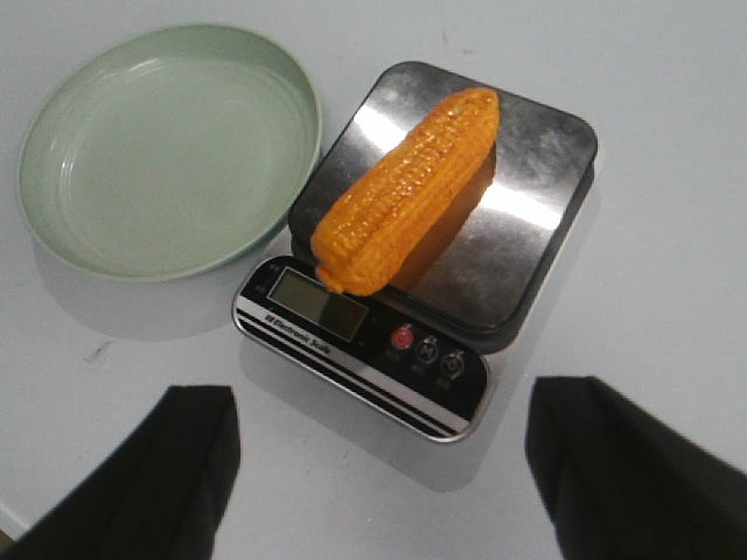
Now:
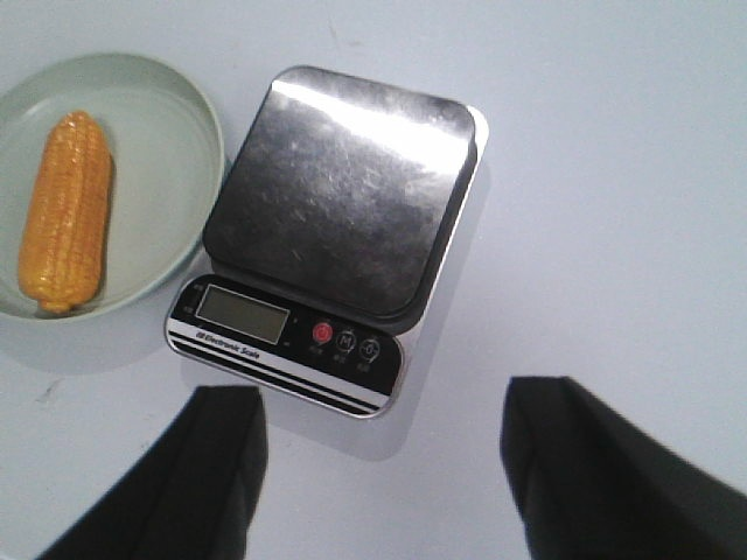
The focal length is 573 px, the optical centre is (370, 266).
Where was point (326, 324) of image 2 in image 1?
[407, 329]
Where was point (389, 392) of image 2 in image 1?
[469, 417]
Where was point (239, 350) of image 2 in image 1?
[309, 342]
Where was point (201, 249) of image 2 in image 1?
[282, 229]
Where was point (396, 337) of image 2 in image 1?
[483, 357]
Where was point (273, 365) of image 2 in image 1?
[344, 364]
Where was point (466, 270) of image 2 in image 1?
[563, 298]
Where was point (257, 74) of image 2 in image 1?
[363, 67]
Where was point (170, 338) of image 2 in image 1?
[237, 317]
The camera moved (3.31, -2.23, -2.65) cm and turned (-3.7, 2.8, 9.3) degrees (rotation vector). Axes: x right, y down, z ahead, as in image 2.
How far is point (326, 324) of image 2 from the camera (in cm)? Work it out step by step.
Same point in image 1: (407, 329)
Lens distortion: small
Corrected for the turn = (407, 329) rotated by (3.7, -2.8, -9.3) degrees = (386, 287)
Disparity in x = 386 − 326 = 60 px
Pixels from centre = 386 − 370 = 16 px
Depth = (focal length × move right − pixels from centre × move ahead) ÷ disparity = (573 × 3.31 − 16 × (-2.65)) ÷ 60 = (1896.63 − (-42.4)) ÷ 60 = 1939.03 ÷ 60 = 32.3 cm
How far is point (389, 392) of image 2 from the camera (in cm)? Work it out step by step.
Same point in image 1: (469, 417)
Lens distortion: small
Corrected for the turn = (469, 417) rotated by (3.7, -2.8, -9.3) degrees = (459, 362)
Disparity in x = 459 − 389 = 70 px
Pixels from centre = 459 − 370 = 89 px
Depth = (focal length × move right − pixels from centre × move ahead) ÷ disparity = (573 × 3.31 − 89 × (-2.65)) ÷ 70 = (1896.63 − (-235.85)) ÷ 70 = 2132.48 ÷ 70 = 30.5 cm
